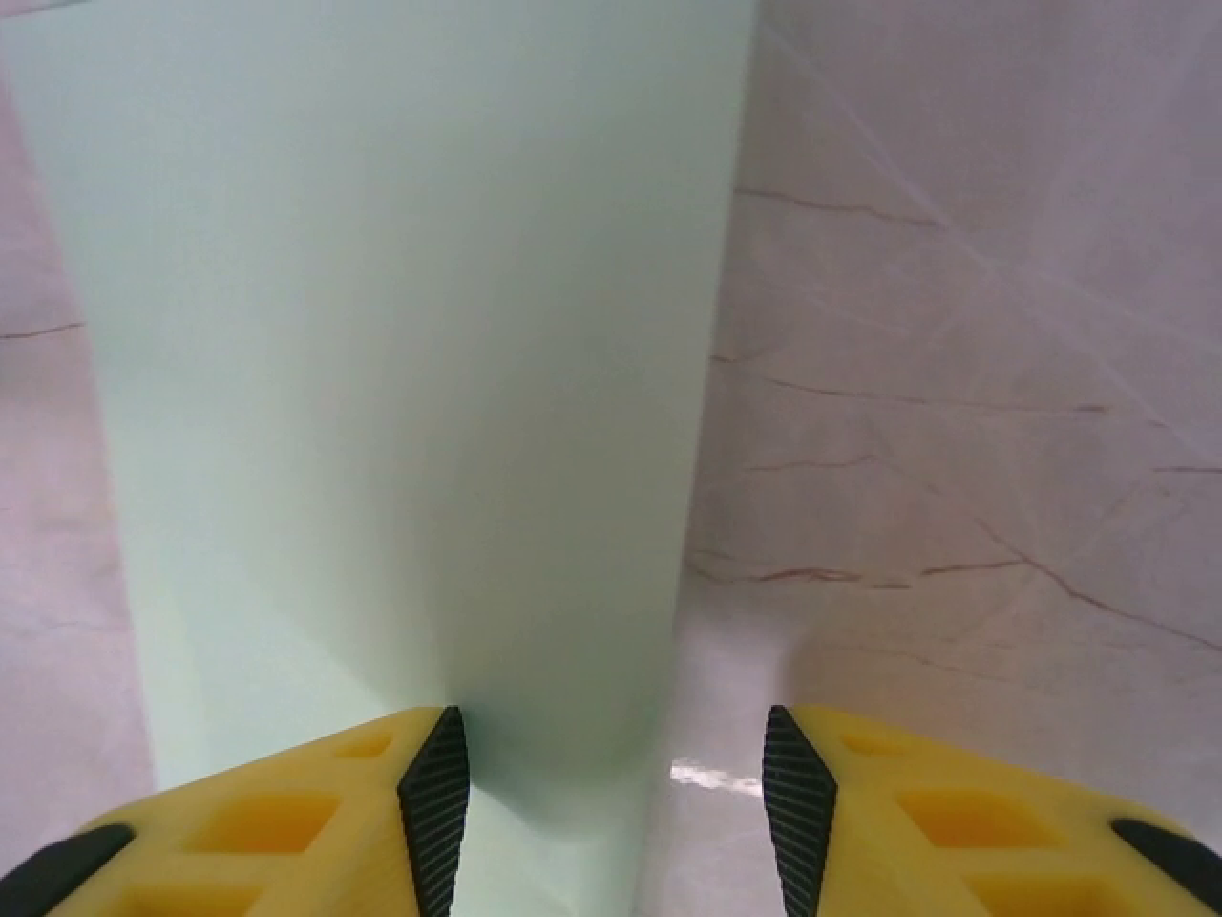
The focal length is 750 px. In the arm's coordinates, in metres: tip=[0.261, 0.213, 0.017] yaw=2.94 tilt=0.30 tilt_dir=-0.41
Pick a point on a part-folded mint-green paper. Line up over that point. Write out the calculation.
Part-folded mint-green paper: pixel (392, 247)
Going straight down, the gripper lands at: (633, 694)
Error right in the picture ≈ -0.028 m
Error up in the picture ≈ 0.059 m
Picture right, in the arm's axes = (cos(yaw), sin(yaw)) = (cos(2.94), sin(2.94)) = (-0.980, 0.200)
Picture up, in the arm's axes = (-sin(yaw), cos(yaw)) = (-0.200, -0.980)
Move = error right × picture right + error up × picture up = -0.028 × (-0.980, 0.200) + 0.059 × (-0.200, -0.980) = (0.016, -0.063) m
New position = tip + move = (0.261, 0.213) + (0.016, -0.063) = (0.277, 0.150) m
Distance to move = √(0.016² + (-0.063)²) = 0.065 m
Lined up already (within 0.02 m)? 0.065 ≥ 0.02, so no
